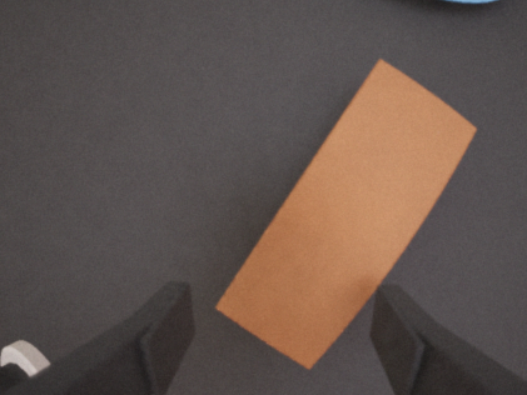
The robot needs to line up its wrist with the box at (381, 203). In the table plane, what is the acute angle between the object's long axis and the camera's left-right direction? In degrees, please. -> 57°.
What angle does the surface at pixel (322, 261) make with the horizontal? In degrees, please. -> 0°.
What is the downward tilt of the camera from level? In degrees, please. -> 79°.
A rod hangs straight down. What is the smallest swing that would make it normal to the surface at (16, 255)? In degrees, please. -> 0°.
